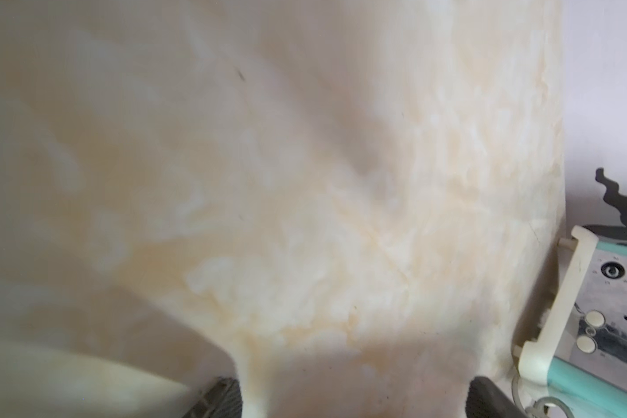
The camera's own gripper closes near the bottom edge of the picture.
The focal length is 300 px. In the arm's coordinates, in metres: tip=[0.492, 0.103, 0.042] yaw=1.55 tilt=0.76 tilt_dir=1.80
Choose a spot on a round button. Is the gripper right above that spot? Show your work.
Round button: pixel (586, 345)
Spot straight below the gripper: (308, 359)
Gap right in the picture ~ 0.287 m
Gap up in the picture ~ -0.113 m (measured parallel to the ground, though from here the point appears above the landing spot)
Picture right, in the arm's axes = (cos(yaw), sin(yaw)) = (cos(1.55), sin(1.55)) = (0.021, 1.000)
Picture up, in the arm's axes = (-sin(yaw), cos(yaw)) = (-1.000, 0.021)
Move = gap right * picture right + gap up * picture up = 0.287 * (0.021, 1.000) + (-0.113) * (-1.000, 0.021) = (0.119, 0.285) m
Target = tip + move = (0.492, 0.103) + (0.119, 0.285) = (0.611, 0.388) m
Distance to move = sqrt(0.119**2 + 0.285**2) = 0.309 m
Lined up (within 0.02 m)? 0.309 >= 0.02, so no
